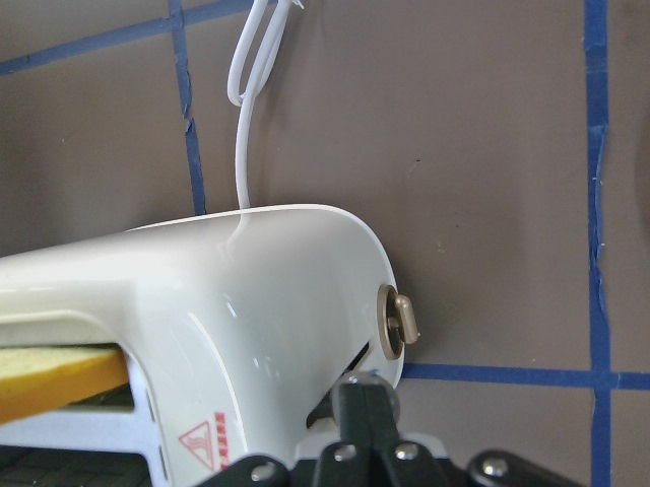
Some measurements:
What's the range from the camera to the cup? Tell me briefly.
This photo doesn't show any cup.
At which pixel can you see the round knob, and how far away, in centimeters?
(396, 320), 25 centimeters
